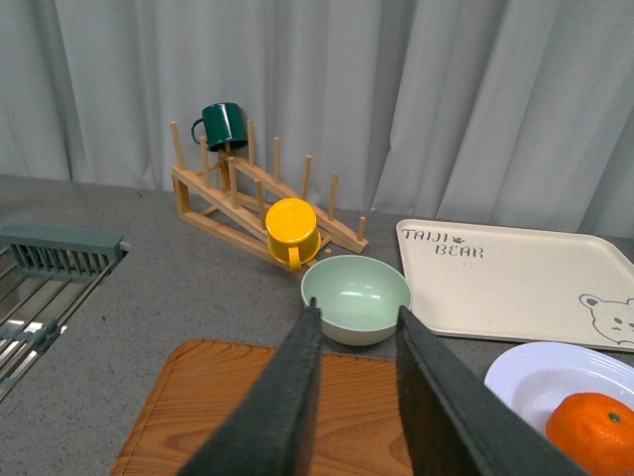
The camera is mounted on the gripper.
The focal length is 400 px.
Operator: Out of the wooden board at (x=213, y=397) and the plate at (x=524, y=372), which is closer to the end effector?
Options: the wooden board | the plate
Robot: the wooden board
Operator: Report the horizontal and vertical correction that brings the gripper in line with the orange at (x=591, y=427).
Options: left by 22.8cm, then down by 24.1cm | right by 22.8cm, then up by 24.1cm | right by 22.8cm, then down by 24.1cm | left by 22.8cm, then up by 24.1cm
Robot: right by 22.8cm, then down by 24.1cm
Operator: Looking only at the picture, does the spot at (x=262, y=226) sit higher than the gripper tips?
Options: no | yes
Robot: yes
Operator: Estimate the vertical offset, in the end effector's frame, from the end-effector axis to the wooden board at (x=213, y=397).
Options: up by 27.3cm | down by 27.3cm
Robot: down by 27.3cm
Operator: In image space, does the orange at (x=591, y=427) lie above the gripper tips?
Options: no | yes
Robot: no
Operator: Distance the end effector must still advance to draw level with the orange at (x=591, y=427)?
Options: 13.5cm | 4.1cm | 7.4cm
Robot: 13.5cm
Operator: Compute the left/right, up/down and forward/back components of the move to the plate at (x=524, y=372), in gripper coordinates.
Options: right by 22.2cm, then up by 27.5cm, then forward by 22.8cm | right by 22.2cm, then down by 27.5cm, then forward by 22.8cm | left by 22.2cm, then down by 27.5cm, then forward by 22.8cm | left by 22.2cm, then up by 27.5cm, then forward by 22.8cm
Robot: right by 22.2cm, then down by 27.5cm, then forward by 22.8cm
